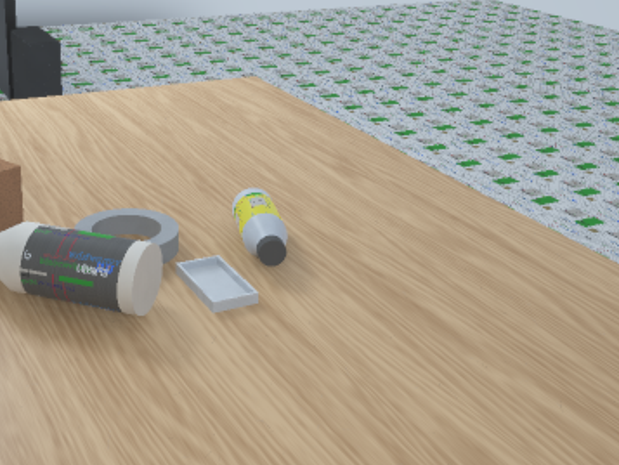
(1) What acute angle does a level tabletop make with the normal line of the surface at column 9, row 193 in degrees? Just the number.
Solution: 0
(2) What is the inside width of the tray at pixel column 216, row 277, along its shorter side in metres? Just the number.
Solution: 0.043
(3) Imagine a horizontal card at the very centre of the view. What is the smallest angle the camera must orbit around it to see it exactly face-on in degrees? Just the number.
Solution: 66
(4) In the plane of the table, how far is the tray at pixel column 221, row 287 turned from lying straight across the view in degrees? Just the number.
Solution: 60
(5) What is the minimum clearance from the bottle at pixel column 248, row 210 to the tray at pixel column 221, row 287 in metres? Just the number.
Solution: 0.029
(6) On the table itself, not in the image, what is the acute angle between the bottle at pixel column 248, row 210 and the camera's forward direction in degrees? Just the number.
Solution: 14
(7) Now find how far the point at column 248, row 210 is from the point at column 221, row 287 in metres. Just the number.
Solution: 0.114
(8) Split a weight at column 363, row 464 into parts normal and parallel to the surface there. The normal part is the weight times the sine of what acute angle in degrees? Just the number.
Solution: 90
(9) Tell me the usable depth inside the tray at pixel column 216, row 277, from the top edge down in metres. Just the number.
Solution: 0.009
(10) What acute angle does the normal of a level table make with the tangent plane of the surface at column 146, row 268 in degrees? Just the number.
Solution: 1
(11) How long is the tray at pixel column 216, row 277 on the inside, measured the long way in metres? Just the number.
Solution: 0.086
